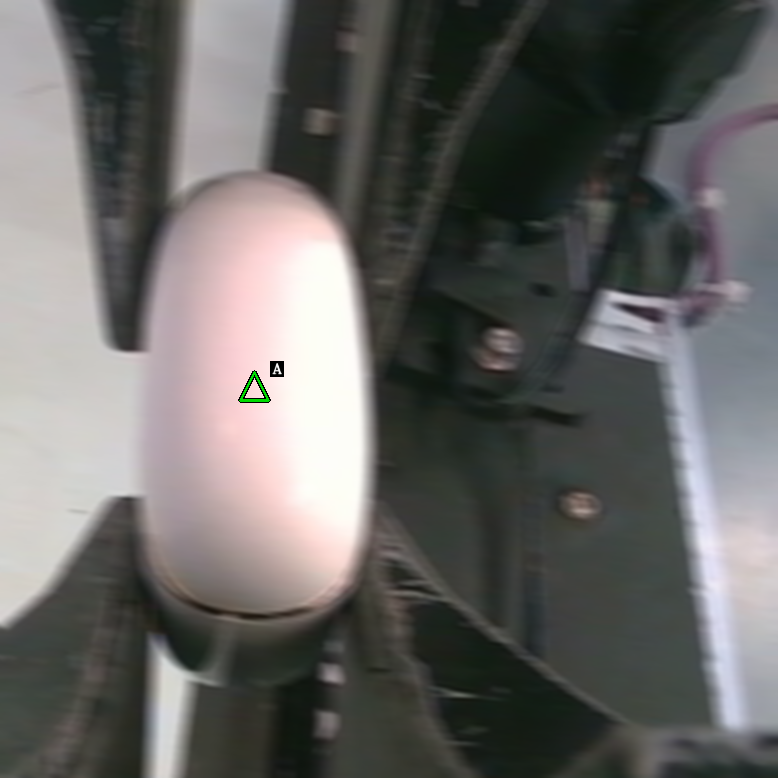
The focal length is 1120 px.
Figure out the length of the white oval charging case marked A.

Maybe 0.053 metres.

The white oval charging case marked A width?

I'd put it at 0.023 metres.

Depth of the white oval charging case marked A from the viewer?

Approximately 0.106 metres.

